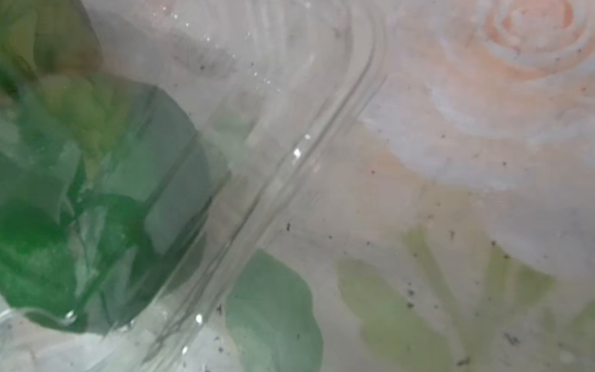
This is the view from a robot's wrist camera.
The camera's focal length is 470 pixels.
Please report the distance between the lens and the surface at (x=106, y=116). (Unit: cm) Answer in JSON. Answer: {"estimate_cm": 12.7}
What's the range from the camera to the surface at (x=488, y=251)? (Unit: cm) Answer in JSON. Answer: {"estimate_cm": 16.0}
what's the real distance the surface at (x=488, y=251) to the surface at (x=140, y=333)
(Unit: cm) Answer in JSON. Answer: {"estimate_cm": 11.8}
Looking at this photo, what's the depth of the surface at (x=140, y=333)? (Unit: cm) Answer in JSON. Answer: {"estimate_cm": 16.2}
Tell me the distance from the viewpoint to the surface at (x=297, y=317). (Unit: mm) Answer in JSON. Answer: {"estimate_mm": 160}
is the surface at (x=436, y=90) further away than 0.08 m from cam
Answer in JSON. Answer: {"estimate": true}
